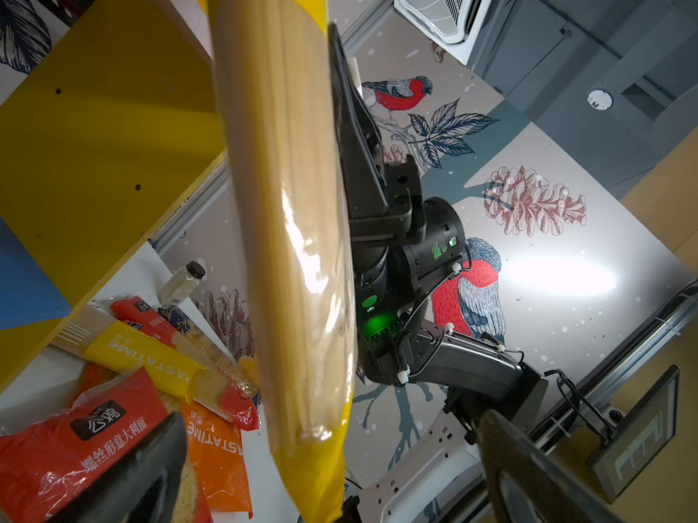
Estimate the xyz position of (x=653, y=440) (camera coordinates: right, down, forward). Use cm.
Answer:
(64.2, 35.5, 67.1)

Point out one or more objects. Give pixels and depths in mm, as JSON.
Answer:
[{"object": "monitor", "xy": [634, 434], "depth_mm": 581}]

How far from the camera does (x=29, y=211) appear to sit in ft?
0.906

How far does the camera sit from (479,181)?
2.520ft

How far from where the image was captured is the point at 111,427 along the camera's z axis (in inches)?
11.66

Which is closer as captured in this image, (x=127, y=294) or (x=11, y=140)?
(x=11, y=140)

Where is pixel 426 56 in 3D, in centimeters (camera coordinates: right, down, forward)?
(21.0, -52.6, 81.0)

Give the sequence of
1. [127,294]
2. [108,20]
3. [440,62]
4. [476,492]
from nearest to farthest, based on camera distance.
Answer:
[108,20] → [127,294] → [476,492] → [440,62]

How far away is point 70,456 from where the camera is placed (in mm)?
256

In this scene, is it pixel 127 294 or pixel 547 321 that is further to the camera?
pixel 547 321

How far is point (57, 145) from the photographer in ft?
0.905

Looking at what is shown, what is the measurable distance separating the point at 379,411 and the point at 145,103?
0.759 m

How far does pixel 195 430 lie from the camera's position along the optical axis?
424 millimetres

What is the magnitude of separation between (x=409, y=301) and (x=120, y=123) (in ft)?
1.065

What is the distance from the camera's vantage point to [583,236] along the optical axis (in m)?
0.741

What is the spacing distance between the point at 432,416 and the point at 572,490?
2.536 feet

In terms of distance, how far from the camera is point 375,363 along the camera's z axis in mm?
263

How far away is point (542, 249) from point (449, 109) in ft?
1.338
